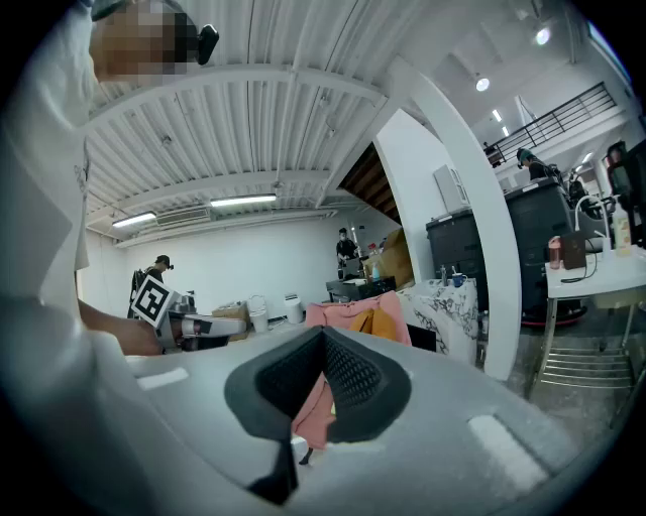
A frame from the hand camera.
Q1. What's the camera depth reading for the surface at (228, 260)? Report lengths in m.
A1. Approx. 3.34 metres.

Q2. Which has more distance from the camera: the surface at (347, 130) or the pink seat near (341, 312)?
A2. The surface at (347, 130).

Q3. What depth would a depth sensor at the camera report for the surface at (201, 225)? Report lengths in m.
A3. Approx. 2.89 metres.

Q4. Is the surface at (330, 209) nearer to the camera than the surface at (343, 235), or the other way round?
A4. The surface at (343, 235).

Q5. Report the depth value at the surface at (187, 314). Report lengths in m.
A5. Approx. 0.19 metres.

